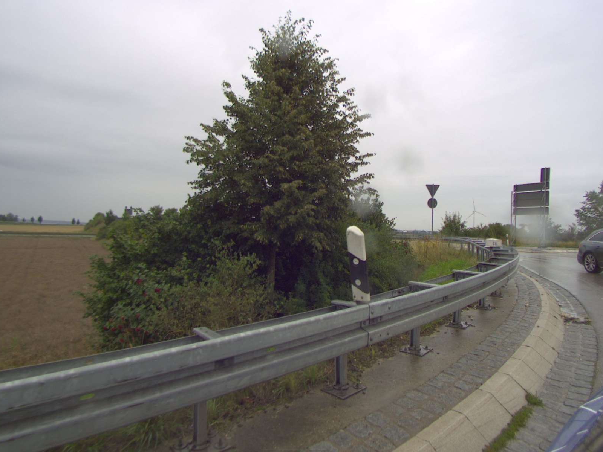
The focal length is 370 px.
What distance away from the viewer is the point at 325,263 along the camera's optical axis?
10522 millimetres

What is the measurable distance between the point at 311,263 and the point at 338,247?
83 cm

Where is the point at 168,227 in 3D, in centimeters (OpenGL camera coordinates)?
(-344, -3, -962)

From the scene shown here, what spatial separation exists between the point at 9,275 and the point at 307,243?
221 ft

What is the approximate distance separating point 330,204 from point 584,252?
30.5 feet

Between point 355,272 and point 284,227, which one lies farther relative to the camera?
point 355,272

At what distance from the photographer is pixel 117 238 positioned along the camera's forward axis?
8996mm

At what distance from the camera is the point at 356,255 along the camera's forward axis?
10.5m

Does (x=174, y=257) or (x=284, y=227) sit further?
(x=174, y=257)

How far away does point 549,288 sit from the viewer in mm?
8155

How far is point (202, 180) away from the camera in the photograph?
29.7 feet

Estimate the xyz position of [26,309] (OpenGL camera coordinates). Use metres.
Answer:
(-25.09, -7.29, -33.55)

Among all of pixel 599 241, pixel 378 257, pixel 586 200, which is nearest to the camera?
pixel 378 257

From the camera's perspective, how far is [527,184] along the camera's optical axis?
26.7 meters

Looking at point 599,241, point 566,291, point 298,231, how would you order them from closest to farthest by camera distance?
point 298,231 < point 566,291 < point 599,241

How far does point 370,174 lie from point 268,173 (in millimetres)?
2720

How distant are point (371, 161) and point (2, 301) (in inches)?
1702

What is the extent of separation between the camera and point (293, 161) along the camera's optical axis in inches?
319

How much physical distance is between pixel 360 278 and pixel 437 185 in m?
13.6

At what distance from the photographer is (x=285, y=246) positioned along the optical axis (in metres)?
9.79

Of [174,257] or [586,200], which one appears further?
[586,200]

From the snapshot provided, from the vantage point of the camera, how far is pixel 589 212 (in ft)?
120

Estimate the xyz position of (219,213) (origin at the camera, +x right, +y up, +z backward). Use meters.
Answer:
(-2.14, 0.32, -9.76)
